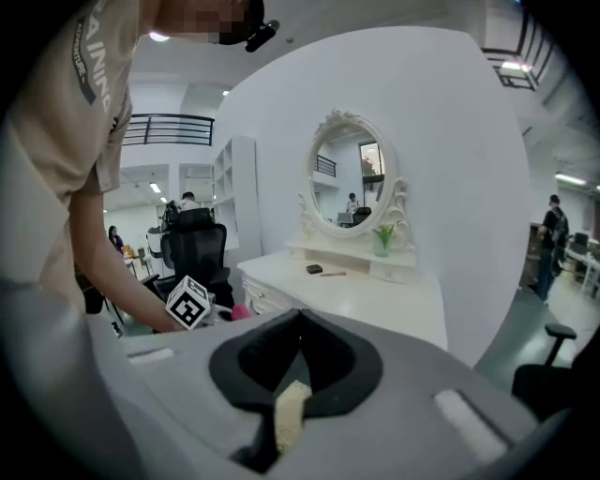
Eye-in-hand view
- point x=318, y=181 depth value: 87.0 centimetres
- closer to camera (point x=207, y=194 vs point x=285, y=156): point x=285, y=156
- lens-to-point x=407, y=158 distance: 50.5 centimetres
